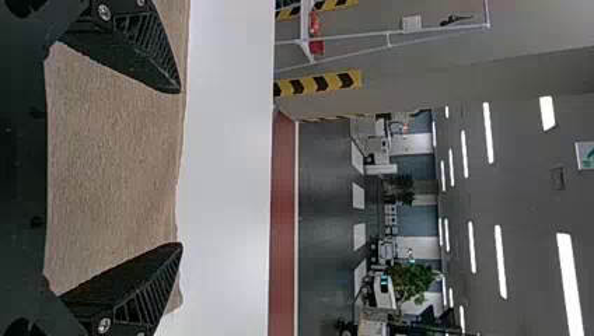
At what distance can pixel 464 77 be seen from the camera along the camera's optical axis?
2.132 meters

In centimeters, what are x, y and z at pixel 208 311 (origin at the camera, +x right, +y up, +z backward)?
(-12.2, -18.9, -39.5)

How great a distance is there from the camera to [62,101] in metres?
0.225

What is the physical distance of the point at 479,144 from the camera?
666.9 cm

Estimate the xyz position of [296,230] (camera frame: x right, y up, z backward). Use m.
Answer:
(-0.056, -0.671, -3.212)

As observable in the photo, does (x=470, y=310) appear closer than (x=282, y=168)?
No

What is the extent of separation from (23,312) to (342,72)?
2.307 m

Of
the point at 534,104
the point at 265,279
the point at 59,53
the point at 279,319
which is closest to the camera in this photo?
the point at 59,53

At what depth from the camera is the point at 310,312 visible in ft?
11.689

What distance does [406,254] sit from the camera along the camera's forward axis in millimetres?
9919

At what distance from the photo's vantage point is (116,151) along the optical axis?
27.0 cm

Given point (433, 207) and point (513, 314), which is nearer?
point (513, 314)

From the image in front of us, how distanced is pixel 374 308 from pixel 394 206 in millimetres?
4783

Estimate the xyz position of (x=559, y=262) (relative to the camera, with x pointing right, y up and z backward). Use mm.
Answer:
(2926, -1087, -3418)

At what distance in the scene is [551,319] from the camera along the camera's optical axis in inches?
145.02

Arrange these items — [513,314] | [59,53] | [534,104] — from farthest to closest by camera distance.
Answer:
[513,314]
[534,104]
[59,53]

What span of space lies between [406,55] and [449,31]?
30.0 cm

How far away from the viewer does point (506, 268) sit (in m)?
5.222

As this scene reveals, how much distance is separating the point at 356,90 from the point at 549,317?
3.832 m

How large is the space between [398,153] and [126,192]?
34.101 ft

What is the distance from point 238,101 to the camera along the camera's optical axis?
1.619 ft

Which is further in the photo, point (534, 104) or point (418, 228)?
point (418, 228)

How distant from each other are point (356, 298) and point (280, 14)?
5.833 metres
